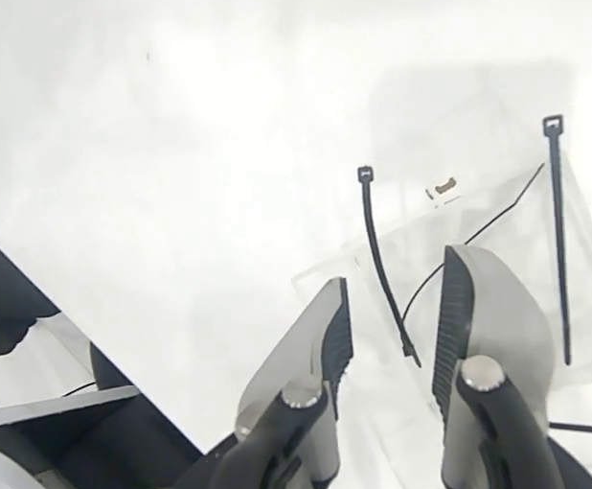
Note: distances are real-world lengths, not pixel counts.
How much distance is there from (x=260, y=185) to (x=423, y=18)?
9.1 cm

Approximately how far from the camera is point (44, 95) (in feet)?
0.793

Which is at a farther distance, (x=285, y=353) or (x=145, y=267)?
(x=145, y=267)

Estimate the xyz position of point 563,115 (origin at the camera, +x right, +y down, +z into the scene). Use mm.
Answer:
(87, -42, 126)

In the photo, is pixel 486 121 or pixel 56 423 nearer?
pixel 486 121

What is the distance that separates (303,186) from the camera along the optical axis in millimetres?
181

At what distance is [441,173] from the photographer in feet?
0.494

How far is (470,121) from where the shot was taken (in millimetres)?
142

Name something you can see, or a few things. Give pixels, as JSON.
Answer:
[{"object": "straight tie", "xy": [558, 242]}, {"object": "curved tie", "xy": [378, 261]}]

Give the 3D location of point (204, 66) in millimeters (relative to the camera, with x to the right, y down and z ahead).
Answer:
(-34, -71, 192)

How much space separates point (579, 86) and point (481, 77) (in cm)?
3.1

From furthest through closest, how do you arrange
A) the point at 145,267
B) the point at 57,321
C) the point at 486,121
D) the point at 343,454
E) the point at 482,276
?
the point at 57,321 → the point at 145,267 → the point at 343,454 → the point at 486,121 → the point at 482,276

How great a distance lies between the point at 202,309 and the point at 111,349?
0.078 metres

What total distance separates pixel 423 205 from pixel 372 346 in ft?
0.216

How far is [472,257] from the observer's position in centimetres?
10.5

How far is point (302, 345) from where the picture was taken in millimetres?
100

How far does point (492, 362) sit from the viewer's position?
81mm

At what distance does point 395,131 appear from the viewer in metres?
0.156
